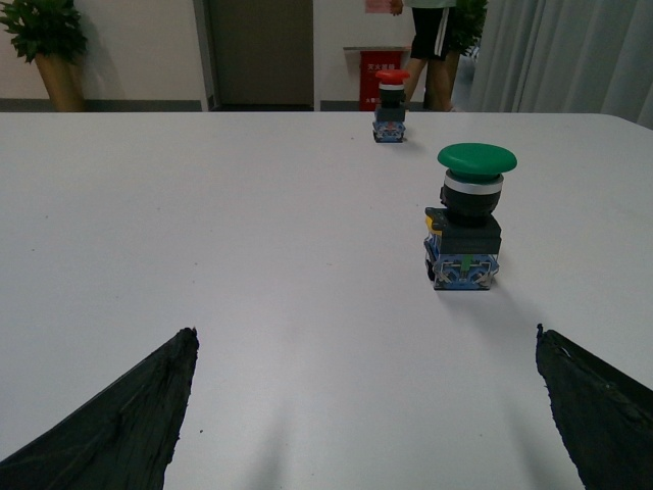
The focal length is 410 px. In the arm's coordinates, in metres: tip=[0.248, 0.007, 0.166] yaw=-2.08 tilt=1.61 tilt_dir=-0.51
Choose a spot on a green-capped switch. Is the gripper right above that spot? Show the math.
Green-capped switch: pixel (469, 218)
Where the gripper would land: below the picture
Gap right in the picture ≈ 0.068 m
Gap up in the picture ≈ 0.124 m
Picture right, in the arm's axes = (cos(yaw), sin(yaw)) = (cos(-2.08), sin(-2.08)) = (-0.487, -0.873)
Picture up, in the arm's axes = (-sin(yaw), cos(yaw)) = (0.873, -0.487)
Move = gap right × picture right + gap up × picture up = 0.068 × (-0.487, -0.873) + 0.124 × (0.873, -0.487) = (0.075, -0.120) m
Goal = tip + move = (0.248, 0.007) + (0.075, -0.120) = (0.323, -0.113) m
Length of the move = √(0.075² + (-0.120)²) = 0.142 m
Lined up (within 0.02 m)? 0.142 ≥ 0.02, so no
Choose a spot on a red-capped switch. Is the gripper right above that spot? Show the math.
Red-capped switch: pixel (390, 102)
Where the gripper would land: below the picture
Gap right in the picture ≈ 0.061 m
Gap up in the picture ≈ 0.409 m
Picture right, in the arm's axes = (cos(yaw), sin(yaw)) = (cos(-2.08), sin(-2.08)) = (-0.487, -0.873)
Picture up, in the arm's axes = (-sin(yaw), cos(yaw)) = (0.873, -0.487)
Move = gap right × picture right + gap up × picture up = 0.061 × (-0.487, -0.873) + 0.409 × (0.873, -0.487) = (0.327, -0.252) m
Goal = tip + move = (0.248, 0.007) + (0.327, -0.252) = (0.575, -0.245) m
Length of the move = √(0.327² + (-0.252)²) = 0.413 m
Lined up (within 0.02 m)? 0.413 ≥ 0.02, so no
